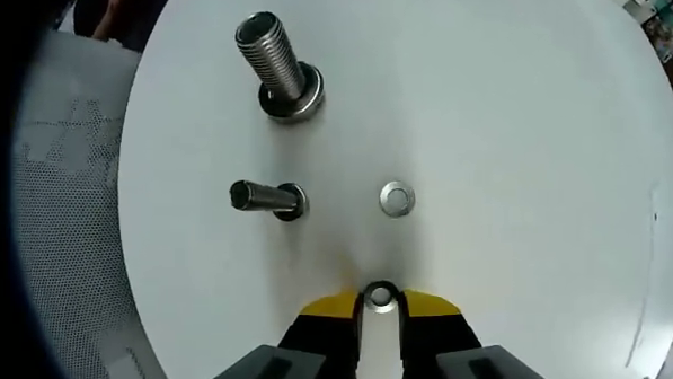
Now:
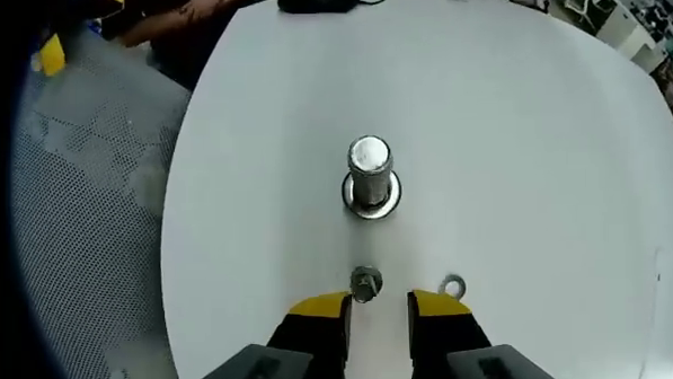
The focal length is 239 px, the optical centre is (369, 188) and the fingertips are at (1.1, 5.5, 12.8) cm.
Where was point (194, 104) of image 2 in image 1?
[142, 64]
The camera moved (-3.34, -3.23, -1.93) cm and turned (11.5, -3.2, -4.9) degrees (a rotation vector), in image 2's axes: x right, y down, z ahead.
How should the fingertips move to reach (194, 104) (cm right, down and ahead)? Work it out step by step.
Match in image 1: (142, 64)
Lens distortion: too large to triangulate
Estimated depth ≈ 19.6 cm
Right of the camera ≈ -19.1 cm
Down from the camera ≈ -9.2 cm
Offset = (right, down, depth) − fingertips = (-19.1, -9.2, 19.6) − (1.1, 5.5, 12.8) = (-20.2, -14.7, 6.8) cm
Between the fingers? no
